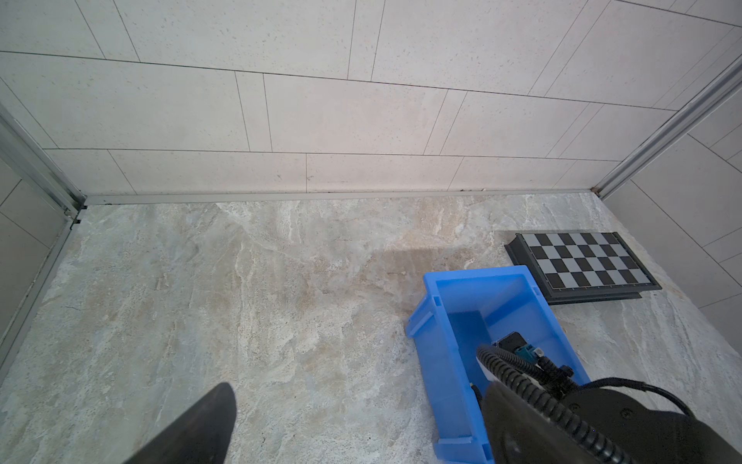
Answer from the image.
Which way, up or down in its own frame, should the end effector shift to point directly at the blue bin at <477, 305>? Down.
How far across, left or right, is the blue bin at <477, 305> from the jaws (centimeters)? Right 18.1 cm.
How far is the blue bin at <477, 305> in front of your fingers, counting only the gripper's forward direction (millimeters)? About 262 mm.
